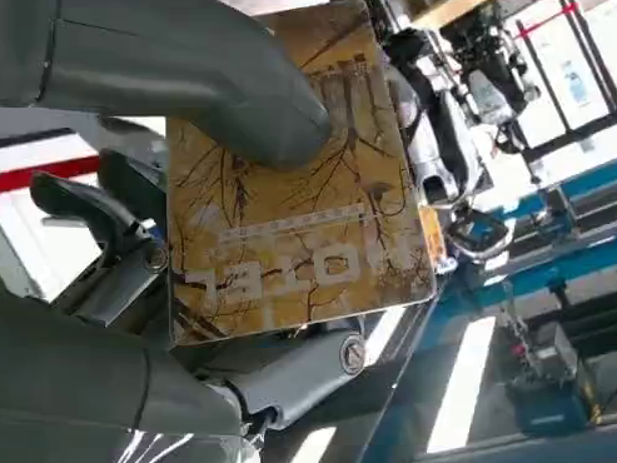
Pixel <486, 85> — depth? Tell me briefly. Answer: Pixel <486, 85> sits 4.07m from the camera.
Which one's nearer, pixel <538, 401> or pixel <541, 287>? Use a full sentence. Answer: Looking at pixel <538, 401> and pixel <541, 287>, what sits nearer the lens is pixel <538, 401>.
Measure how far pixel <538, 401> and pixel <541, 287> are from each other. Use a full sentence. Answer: The direct distance between pixel <538, 401> and pixel <541, 287> works out to 2.68m.
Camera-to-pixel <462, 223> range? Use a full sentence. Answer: Seen from the camera, pixel <462, 223> lies at a depth of 2.12m.
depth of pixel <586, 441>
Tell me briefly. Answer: The distance from the camera to pixel <586, 441> is 2.14m.
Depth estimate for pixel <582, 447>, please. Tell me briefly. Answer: The camera depth at pixel <582, 447> is 2.15m.
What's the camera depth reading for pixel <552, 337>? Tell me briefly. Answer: Looking through the camera, pixel <552, 337> is about 2.10m away.
